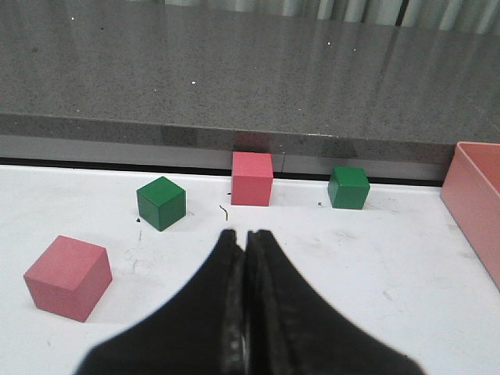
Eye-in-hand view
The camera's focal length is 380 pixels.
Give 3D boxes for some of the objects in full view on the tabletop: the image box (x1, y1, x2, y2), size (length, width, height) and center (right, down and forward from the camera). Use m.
red block: [23, 236, 112, 322], [0.061, 0.060, 0.059], [-0.197, 0.104, 0.435] m
green block: [137, 177, 186, 231], [0.051, 0.049, 0.049], [-0.125, 0.027, 0.542] m

